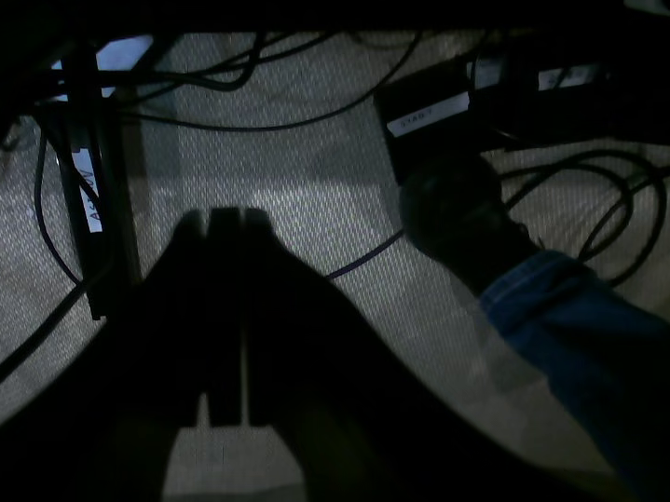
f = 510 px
Input: The surface at (187, 139) is how far from the camera?
Output: 62.8 centimetres
Input: The surface at (65, 336) is how far from the camera?
Output: 70.4 centimetres
Input: The surface at (47, 286) is how far from the camera?
Output: 65.9 centimetres
